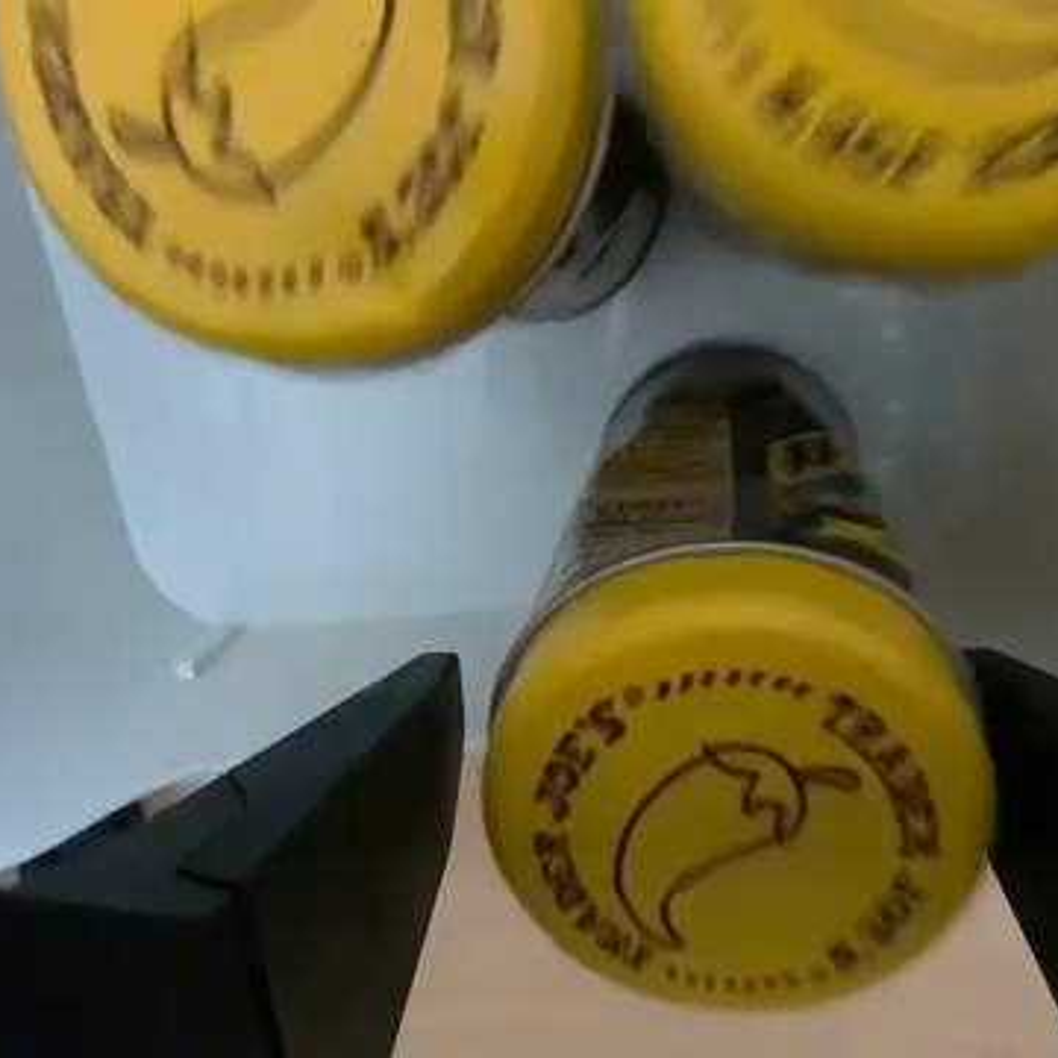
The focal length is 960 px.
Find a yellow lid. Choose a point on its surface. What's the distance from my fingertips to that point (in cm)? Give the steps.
Where the fingertips would meet: pixel (695, 704), depth ~ 11.0 cm
Yellow lid: pixel (310, 160), depth ~ 7.0 cm
Ahead = object depth - fingertip depth = 7.0 - 11.0 = -4.0 cm
Right of the fingertips ~ -3.2 cm
Down from the fingertips ~ -4.7 cm
Distance = sqrt(ahead**2 + right**2 + down**2) = sqrt((-4.0)**2 + (-3.2)**2 + (-4.7)**2) = 7.0 cm
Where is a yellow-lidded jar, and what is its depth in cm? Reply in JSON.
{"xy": [924, 133], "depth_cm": 6.8}
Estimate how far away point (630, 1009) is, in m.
0.235
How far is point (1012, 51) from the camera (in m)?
0.066
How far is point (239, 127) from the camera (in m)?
0.070
